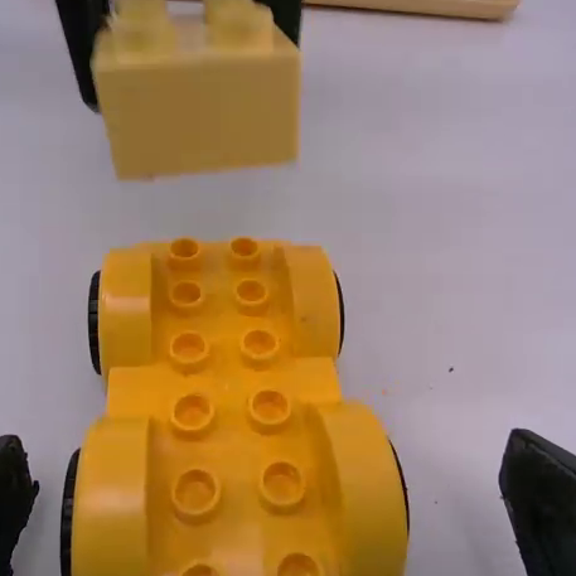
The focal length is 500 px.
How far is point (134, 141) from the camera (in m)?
0.079
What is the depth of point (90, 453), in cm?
8.5
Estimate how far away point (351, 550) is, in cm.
8.3
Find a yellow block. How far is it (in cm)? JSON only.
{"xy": [198, 91], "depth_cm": 7.6}
